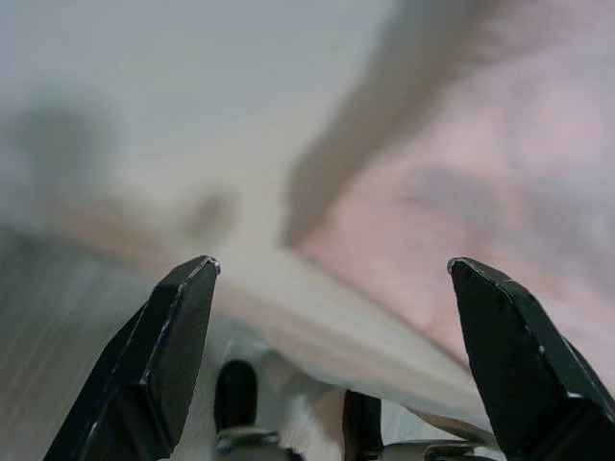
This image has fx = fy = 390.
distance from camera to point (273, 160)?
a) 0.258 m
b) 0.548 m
a
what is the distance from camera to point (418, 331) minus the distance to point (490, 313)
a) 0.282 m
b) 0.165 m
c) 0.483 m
b
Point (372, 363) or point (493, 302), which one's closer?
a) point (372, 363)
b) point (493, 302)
b
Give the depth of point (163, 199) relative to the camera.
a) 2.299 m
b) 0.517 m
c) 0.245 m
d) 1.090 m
c
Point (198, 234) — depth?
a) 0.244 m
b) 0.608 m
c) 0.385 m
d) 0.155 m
a
